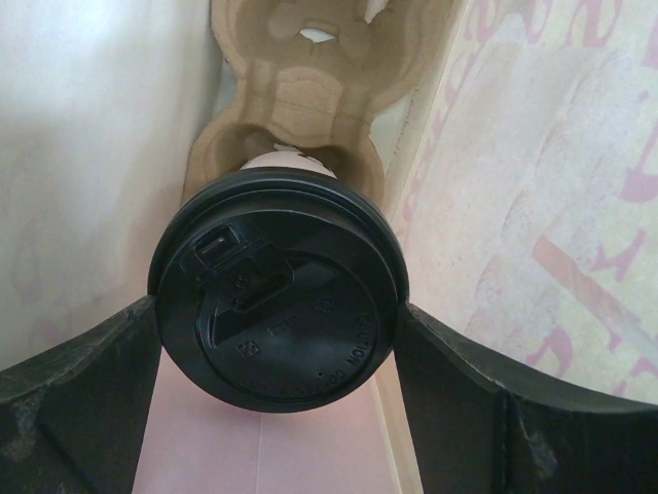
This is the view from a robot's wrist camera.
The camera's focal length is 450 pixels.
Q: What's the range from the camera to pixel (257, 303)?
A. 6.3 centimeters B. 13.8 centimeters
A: B. 13.8 centimeters
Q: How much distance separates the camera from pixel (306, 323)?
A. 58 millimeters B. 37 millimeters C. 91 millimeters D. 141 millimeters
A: D. 141 millimeters
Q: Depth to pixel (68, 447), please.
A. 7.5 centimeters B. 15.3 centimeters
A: A. 7.5 centimeters
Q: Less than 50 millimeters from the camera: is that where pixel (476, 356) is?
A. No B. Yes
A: A. No
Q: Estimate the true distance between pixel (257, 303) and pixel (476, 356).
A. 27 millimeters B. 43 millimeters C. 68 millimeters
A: C. 68 millimeters
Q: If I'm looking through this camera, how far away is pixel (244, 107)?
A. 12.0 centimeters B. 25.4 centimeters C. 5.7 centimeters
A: B. 25.4 centimeters
